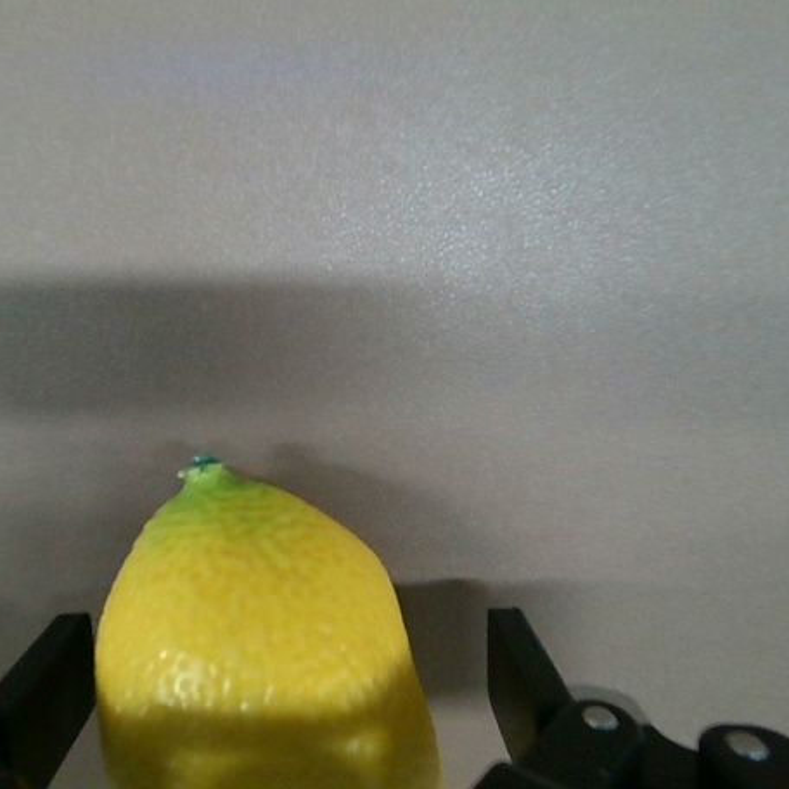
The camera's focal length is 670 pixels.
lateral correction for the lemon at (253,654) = left 0.3 cm
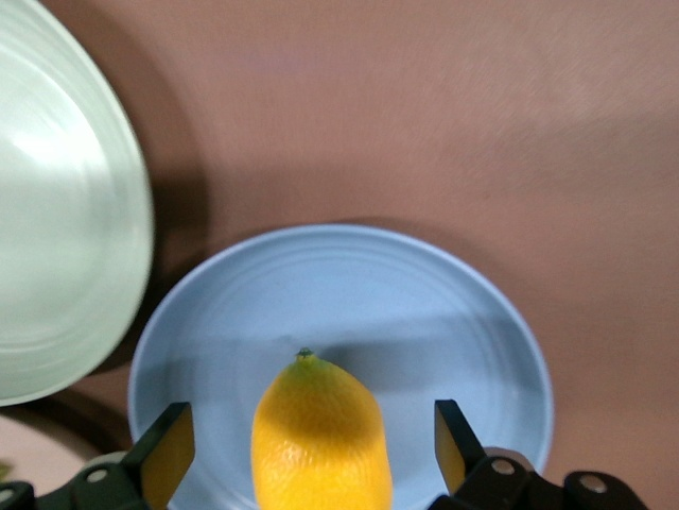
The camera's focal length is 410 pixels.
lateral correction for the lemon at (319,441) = right 0.2 cm
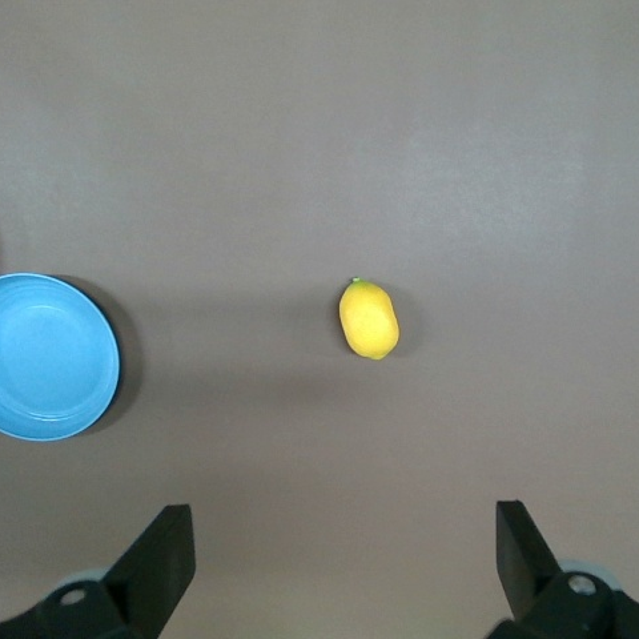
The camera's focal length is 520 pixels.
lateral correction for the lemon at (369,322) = right 0.3 cm
